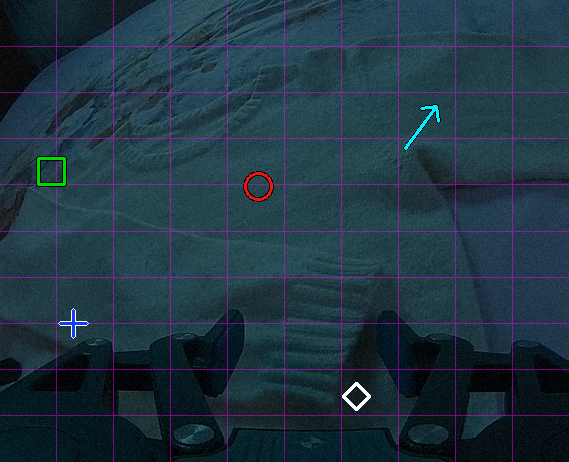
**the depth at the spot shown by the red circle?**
0.260 meters

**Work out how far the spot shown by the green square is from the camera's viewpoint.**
0.463 meters

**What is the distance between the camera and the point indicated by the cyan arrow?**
0.238 meters

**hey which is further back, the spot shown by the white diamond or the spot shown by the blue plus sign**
the spot shown by the blue plus sign

